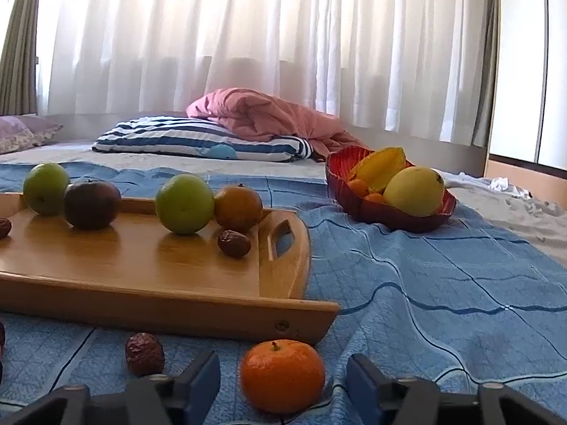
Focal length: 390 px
<question>relative to the tangerine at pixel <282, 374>, is the red bowl at pixel <370, 212> left or right in the picture?</question>
<answer>right</answer>
<question>Does the tangerine span less than 4.8 centimetres in width? Answer yes or no.</question>
<answer>Yes</answer>
<question>If the tangerine were picked up and set down at the wooden tray at pixel <133, 274>, which way would it have moved across the image: left or right?</question>
<answer>left</answer>
<question>To get the wooden tray at pixel <133, 274> to the tangerine, which way does it have to go in the frame: down or up?</question>
<answer>down</answer>
<question>Is the wooden tray at pixel <133, 274> at a smaller or larger distance from the camera than the tangerine? Say closer or farther.</question>
<answer>farther</answer>
<question>To be at the wooden tray at pixel <133, 274>, must the red bowl at pixel <370, 212> go farther from the camera or closer to it?</question>
<answer>closer</answer>
<question>On screen, must the tangerine move down or up to reach the red bowl at pixel <370, 212>?</question>
<answer>up</answer>
